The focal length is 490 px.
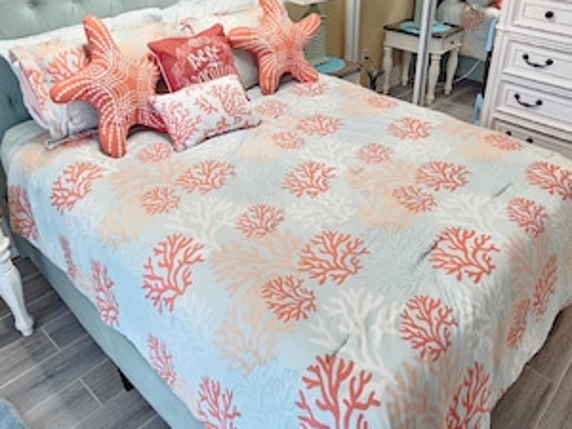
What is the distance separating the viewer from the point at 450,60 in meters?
3.60

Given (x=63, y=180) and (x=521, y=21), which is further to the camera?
(x=521, y=21)

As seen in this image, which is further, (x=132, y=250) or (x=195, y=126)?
(x=195, y=126)

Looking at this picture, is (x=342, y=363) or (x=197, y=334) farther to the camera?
(x=197, y=334)

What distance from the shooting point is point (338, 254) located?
51.8 inches

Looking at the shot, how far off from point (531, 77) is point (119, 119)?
191 cm

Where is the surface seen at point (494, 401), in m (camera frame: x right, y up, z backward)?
(0.59, -0.51, -1.38)

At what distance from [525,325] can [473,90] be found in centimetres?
278

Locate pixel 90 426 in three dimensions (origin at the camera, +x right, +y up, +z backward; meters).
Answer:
(-0.63, -0.69, -1.80)

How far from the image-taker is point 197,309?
1.24 meters

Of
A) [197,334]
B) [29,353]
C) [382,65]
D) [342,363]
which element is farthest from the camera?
[382,65]

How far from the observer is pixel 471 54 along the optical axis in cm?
355

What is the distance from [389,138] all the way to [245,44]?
0.83 meters

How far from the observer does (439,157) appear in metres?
1.70

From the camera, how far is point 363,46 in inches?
138

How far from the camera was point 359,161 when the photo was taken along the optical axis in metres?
1.72

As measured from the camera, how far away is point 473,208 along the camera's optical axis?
1443 millimetres

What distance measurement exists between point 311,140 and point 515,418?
121 cm

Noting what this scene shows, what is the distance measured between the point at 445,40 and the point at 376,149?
6.75 ft

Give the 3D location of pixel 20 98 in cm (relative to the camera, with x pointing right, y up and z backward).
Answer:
(-109, 50, -215)

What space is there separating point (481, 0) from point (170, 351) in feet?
10.2

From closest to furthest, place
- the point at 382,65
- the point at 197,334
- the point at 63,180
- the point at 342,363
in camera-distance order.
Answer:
the point at 342,363, the point at 197,334, the point at 63,180, the point at 382,65

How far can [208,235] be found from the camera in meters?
1.41
